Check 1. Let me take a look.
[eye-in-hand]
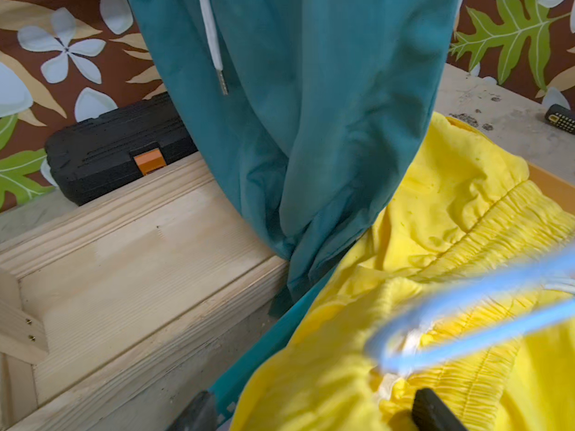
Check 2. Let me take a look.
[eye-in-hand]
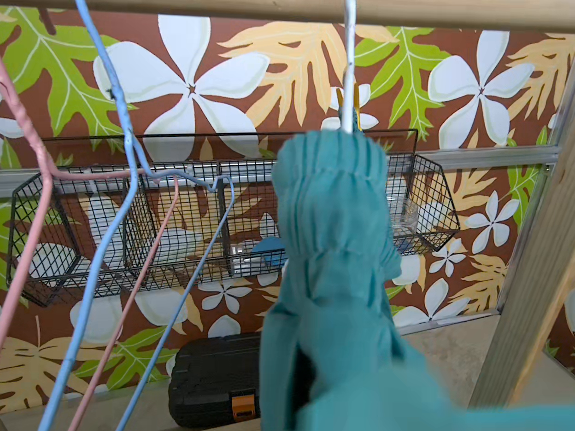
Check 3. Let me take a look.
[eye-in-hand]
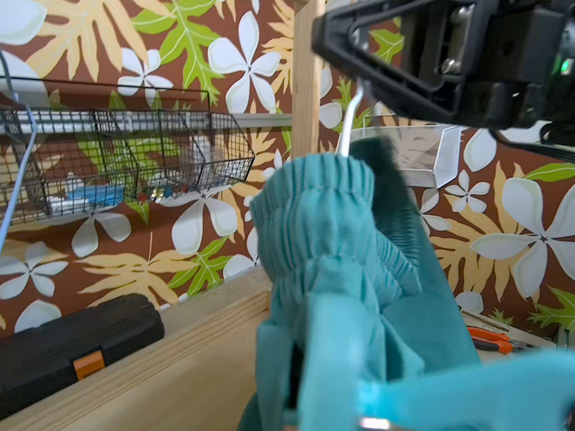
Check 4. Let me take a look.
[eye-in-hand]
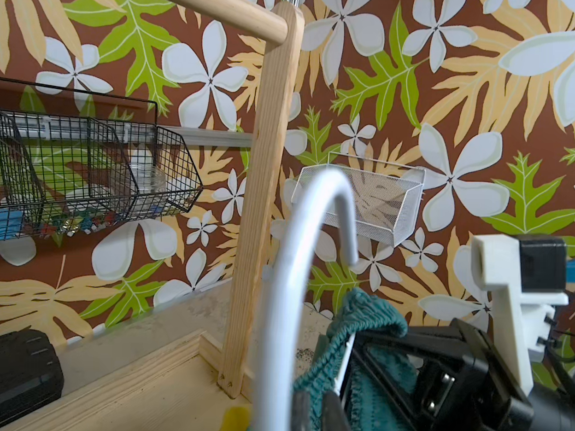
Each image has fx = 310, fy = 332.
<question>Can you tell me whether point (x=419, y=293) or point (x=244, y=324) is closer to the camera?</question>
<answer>For point (x=419, y=293) versus point (x=244, y=324), closer to the camera is point (x=244, y=324).</answer>
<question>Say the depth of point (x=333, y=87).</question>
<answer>Point (x=333, y=87) lies at roughly 31.3 inches from the camera.</answer>
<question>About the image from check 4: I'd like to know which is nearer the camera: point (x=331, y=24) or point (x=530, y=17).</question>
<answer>Of the two, point (x=331, y=24) and point (x=530, y=17), the one nearest the camera is point (x=530, y=17).</answer>
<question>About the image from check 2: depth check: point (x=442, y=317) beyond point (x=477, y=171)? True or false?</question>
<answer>true</answer>
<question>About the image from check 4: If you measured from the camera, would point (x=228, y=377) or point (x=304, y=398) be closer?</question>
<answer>Of point (x=304, y=398) and point (x=228, y=377), the one nearer the lens is point (x=304, y=398).</answer>
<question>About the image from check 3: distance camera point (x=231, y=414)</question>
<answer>The range from the camera to point (x=231, y=414) is 18.2 inches.</answer>
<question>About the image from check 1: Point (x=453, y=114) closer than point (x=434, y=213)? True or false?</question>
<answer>false</answer>
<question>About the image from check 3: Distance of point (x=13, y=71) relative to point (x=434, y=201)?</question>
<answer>Point (x=13, y=71) lies at a distance from point (x=434, y=201) of about 32.7 inches.</answer>
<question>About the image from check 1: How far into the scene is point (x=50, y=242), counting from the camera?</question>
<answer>The camera depth at point (x=50, y=242) is 16.9 inches.</answer>
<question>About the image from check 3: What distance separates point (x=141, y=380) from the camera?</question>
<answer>The distance from the camera to point (x=141, y=380) comes out to 20.5 inches.</answer>
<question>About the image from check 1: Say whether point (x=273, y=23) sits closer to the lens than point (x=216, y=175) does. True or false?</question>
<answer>true</answer>
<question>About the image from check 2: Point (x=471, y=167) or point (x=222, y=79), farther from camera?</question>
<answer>Between point (x=471, y=167) and point (x=222, y=79), the more distant from the lens is point (x=471, y=167).</answer>
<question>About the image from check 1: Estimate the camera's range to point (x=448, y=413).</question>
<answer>Relative to the camera, point (x=448, y=413) sits at a depth of 3.0 inches.</answer>
